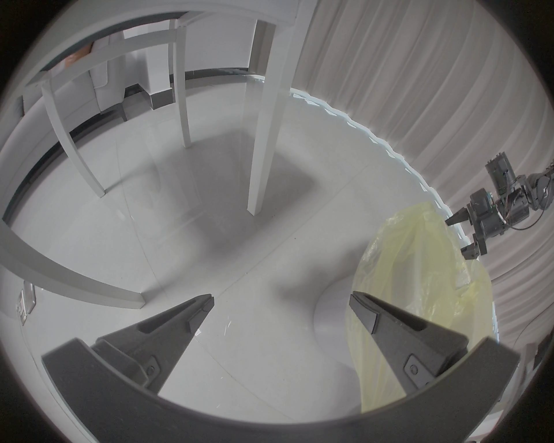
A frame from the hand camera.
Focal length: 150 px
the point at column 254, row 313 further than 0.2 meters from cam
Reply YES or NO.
YES
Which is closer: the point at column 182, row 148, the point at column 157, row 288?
the point at column 157, row 288
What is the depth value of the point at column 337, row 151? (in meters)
0.661 meters
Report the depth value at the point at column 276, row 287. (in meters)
0.296 meters
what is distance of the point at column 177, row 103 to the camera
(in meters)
0.309 meters
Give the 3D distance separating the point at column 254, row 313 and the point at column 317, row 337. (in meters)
0.142 meters
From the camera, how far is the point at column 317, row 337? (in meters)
0.256 meters
